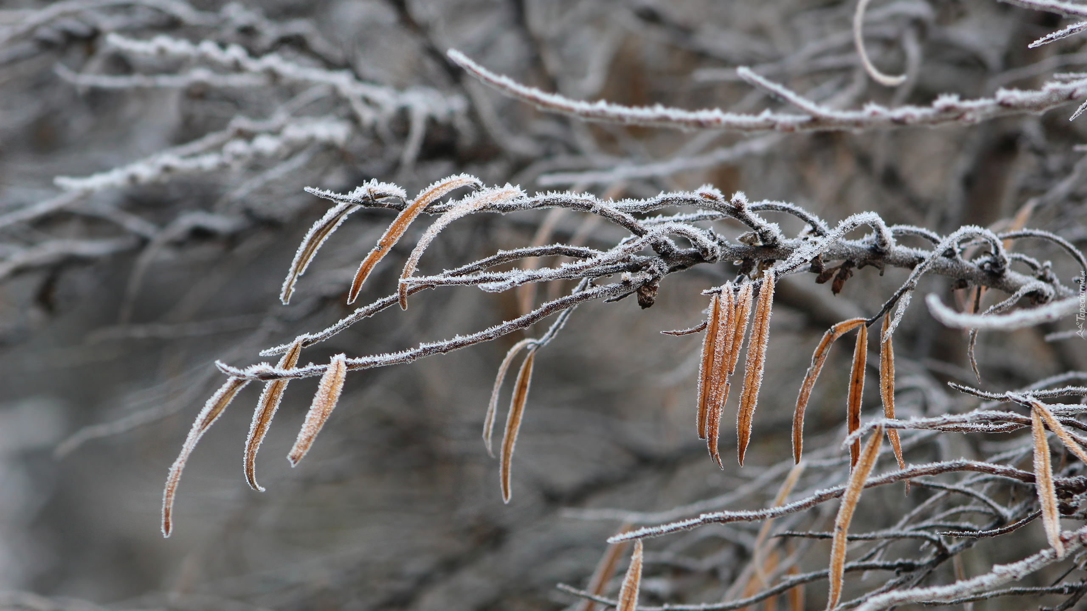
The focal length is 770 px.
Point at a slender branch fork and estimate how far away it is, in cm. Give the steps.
Pixel: (662, 259)
Endpoints: (218, 363), (1073, 291)
Span in the image = √((1073 − 218)² + (363 − 291)²) = 858 px
Real span ≈ 21.8 cm
Depth = focal length × real span / span in the image = 770 × 21.8 / 858 = 19.6 cm
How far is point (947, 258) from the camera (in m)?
0.220
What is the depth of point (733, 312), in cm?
20.1
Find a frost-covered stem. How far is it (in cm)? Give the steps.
Pixel: (440, 346)
Endpoints: (225, 372), (646, 277)
Span in the image = √((646 − 225)² + (372 − 277)²) = 432 px
Real span ≈ 10.5 cm
Depth = focal length × real span / span in the image = 770 × 10.5 / 432 = 18.7 cm
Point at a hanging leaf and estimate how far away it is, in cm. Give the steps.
Pixel: (756, 361)
Endpoints: (740, 465), (771, 270)
Span in the image = √((771 − 740)² + (465 − 270)²) = 197 px
Real span ≈ 5.3 cm
Depth = focal length × real span / span in the image = 770 × 5.3 / 197 = 20.7 cm
